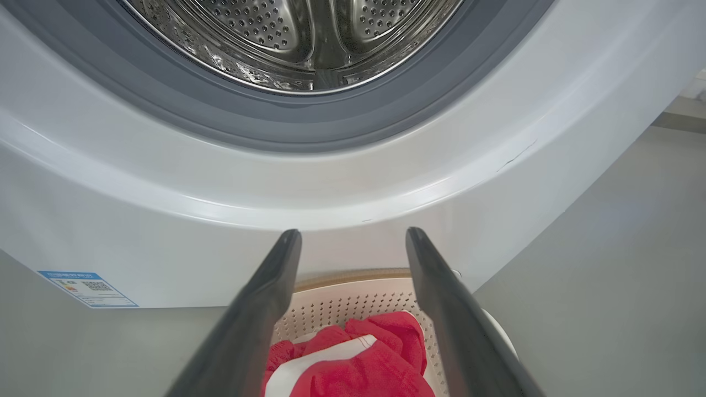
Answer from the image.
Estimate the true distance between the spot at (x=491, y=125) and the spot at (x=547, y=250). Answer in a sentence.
From the spot at (x=491, y=125) to the spot at (x=547, y=250) it is 183 mm.
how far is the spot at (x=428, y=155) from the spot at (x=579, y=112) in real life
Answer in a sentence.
The segment joining the spot at (x=579, y=112) and the spot at (x=428, y=155) has a length of 114 mm.
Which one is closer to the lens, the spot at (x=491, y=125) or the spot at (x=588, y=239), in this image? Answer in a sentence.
Looking at the spot at (x=491, y=125) and the spot at (x=588, y=239), the camera sits closer to the spot at (x=491, y=125).
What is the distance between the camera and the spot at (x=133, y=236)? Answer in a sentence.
From the lens, the spot at (x=133, y=236) is about 261 mm away.
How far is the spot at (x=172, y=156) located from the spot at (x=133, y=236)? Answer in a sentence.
Going straight from the spot at (x=172, y=156) to the spot at (x=133, y=236) covers 99 mm.
